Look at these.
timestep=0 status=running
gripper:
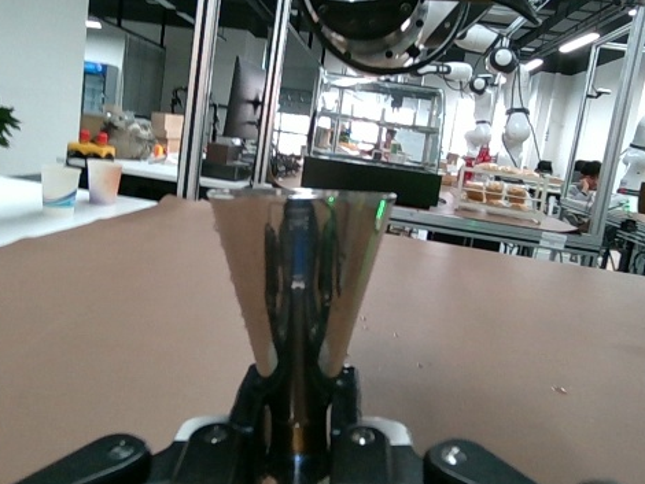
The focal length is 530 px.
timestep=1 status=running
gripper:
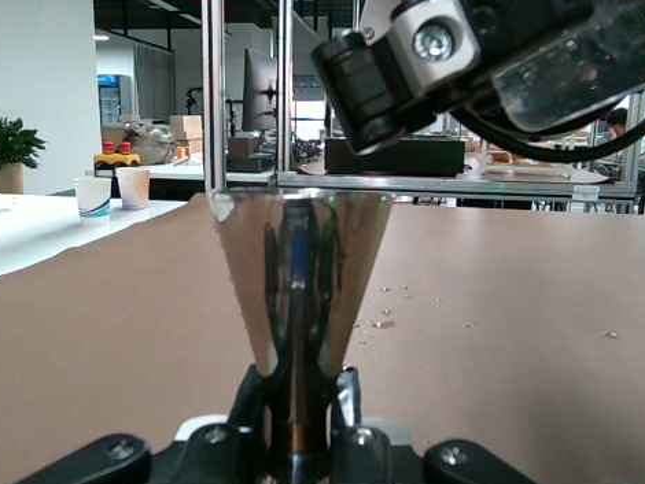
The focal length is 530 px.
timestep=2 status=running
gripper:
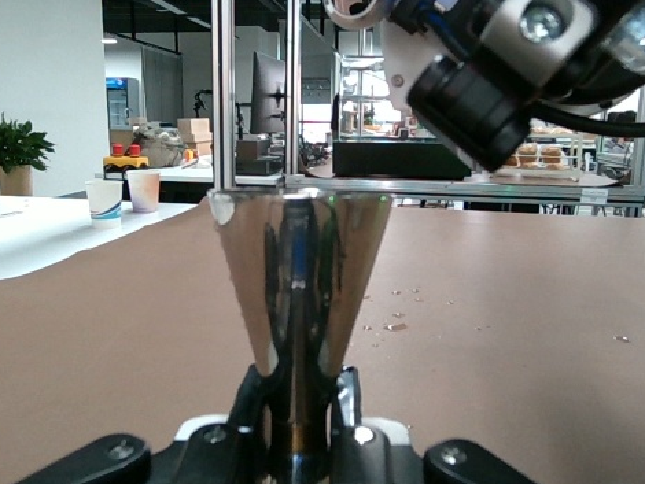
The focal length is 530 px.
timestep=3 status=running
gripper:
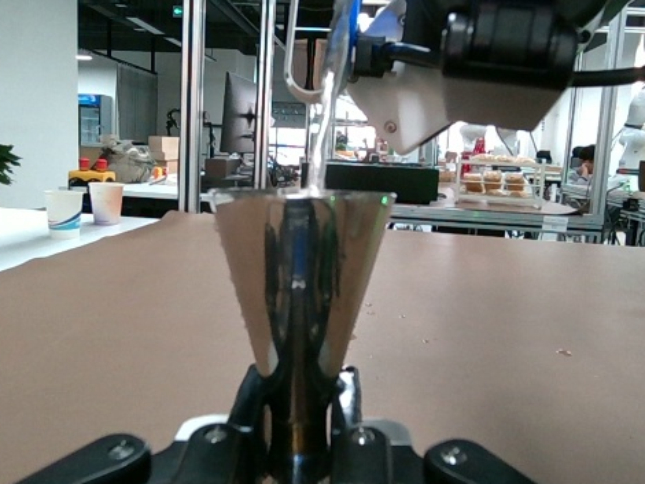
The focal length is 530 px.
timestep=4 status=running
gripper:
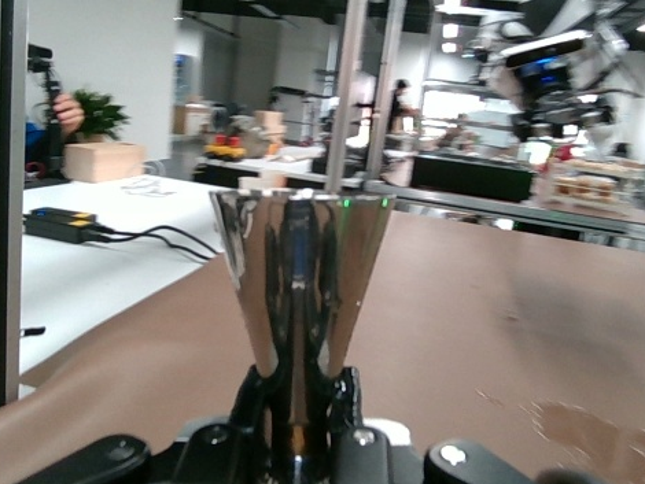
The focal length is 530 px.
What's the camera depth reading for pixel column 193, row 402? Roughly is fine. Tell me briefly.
Pixel column 193, row 402 sits 18 in from the camera.
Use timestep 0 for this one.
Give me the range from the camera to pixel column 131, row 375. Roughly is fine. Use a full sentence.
Pixel column 131, row 375 has a depth from the camera of 16 in.
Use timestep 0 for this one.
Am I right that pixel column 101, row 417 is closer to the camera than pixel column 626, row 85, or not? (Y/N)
Y.
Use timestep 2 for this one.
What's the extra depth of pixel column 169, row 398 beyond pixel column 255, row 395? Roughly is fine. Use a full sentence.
From the viewpoint, pixel column 169, row 398 is farther than pixel column 255, row 395 by approximately 9 in.
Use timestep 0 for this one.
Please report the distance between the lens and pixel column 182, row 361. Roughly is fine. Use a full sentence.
The camera's distance to pixel column 182, row 361 comes out to 18 in.
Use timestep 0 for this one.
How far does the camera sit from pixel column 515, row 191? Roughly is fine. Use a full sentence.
From where the picture was taken, pixel column 515, row 191 is about 78 in away.
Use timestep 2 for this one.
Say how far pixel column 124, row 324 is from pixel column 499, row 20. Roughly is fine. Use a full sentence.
A straight line from pixel column 124, row 324 to pixel column 499, row 20 would be 18 in long.
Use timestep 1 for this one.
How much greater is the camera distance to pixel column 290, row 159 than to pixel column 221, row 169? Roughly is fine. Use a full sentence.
The range offset of pixel column 290, row 159 beyond pixel column 221, row 169 is 24 in.
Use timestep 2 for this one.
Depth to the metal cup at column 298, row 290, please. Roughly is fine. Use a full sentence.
The distance between the lens and the metal cup at column 298, row 290 is 4 in.
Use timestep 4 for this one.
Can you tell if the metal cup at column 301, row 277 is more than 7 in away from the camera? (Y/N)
N.
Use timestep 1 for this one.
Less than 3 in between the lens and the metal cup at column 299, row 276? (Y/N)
N.
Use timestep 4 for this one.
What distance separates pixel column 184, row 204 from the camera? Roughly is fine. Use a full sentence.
The picture puts pixel column 184, row 204 at a depth of 50 in.
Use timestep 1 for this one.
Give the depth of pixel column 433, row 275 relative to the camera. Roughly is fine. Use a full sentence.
In camera coordinates, pixel column 433, row 275 has a depth of 27 in.
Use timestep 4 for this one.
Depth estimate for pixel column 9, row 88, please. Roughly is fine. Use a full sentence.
The picture puts pixel column 9, row 88 at a depth of 14 in.
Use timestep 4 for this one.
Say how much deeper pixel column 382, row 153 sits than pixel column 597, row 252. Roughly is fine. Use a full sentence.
Relative to pixel column 597, row 252, pixel column 382, row 153 is further back by 32 in.
